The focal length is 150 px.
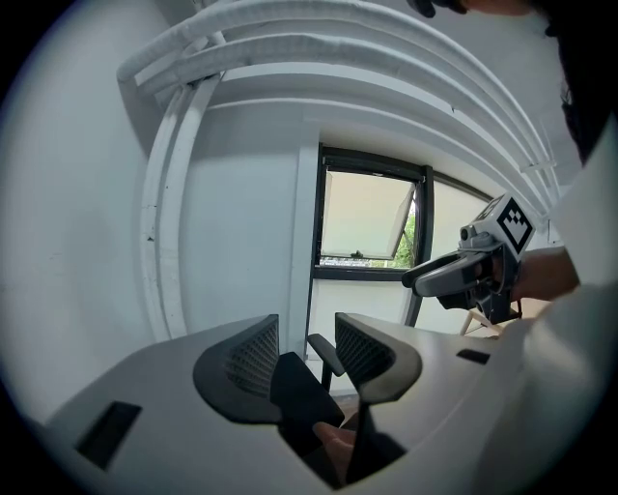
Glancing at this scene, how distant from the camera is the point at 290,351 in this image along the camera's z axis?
0.78m

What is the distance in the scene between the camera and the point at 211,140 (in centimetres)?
67.6

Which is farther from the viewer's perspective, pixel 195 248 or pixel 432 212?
pixel 432 212

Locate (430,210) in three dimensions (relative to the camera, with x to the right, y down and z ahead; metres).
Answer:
(0.987, -0.293, 0.959)

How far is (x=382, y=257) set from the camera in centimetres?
137.5

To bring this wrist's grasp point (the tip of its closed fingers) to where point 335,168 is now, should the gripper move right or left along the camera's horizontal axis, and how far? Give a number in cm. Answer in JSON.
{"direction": "right", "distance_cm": 19.3}

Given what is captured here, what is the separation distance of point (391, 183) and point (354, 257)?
2.447 ft

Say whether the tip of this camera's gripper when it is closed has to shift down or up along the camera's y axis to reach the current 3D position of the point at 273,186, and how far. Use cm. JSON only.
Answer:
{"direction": "up", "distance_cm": 36.3}

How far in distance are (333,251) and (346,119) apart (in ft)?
3.44

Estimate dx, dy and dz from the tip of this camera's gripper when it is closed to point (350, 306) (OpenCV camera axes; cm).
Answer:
(34.0, 44.5, 101.8)

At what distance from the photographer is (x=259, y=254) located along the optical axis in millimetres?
737

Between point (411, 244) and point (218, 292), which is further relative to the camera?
point (411, 244)

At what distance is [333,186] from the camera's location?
1.12 metres

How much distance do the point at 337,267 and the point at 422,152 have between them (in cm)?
105.7

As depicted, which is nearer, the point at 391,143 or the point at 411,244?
the point at 391,143

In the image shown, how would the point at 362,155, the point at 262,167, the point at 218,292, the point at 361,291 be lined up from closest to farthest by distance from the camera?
the point at 262,167 < the point at 218,292 < the point at 362,155 < the point at 361,291

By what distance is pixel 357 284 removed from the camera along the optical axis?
110.7cm

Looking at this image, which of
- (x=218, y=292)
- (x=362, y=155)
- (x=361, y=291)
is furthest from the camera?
(x=361, y=291)

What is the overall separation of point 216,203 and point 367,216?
1.15 metres

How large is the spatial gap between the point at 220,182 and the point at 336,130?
2.456ft

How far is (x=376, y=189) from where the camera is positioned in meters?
1.11

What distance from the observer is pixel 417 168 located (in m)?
0.96

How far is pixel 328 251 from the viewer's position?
4.479 ft

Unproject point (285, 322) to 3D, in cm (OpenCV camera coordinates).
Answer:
(-12.8, 43.3, 77.3)

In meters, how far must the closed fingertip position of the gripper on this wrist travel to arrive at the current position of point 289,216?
0.65

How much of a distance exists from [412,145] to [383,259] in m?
1.03

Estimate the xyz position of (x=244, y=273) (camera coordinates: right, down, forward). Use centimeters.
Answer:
(-34.0, 14.4, 74.7)
